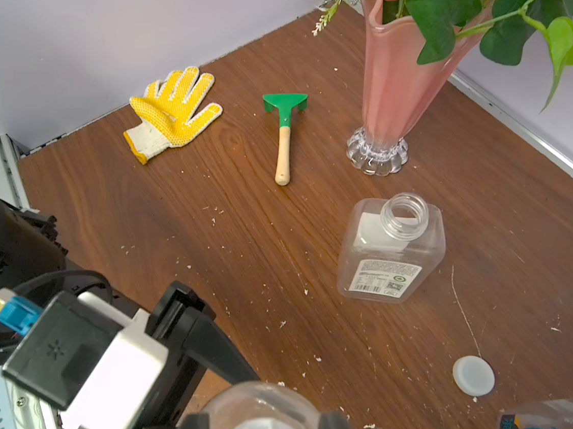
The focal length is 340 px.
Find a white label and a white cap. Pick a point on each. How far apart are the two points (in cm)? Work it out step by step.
White label: pixel (383, 277), depth ≈ 38.4 cm
White cap: pixel (474, 377), depth ≈ 39.1 cm
Offset across the image ≈ 15.1 cm
Depth offset = 39.1 - 38.4 = 0.7 cm
Total distance = sqrt(offset across the image^2 + depth offset^2) = sqrt(15.1^2 + 0.7^2) = 15.1 cm
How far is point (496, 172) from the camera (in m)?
0.52
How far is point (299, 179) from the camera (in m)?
0.53
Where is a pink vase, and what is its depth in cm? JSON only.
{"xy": [403, 85], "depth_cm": 38.8}
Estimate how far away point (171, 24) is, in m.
0.62
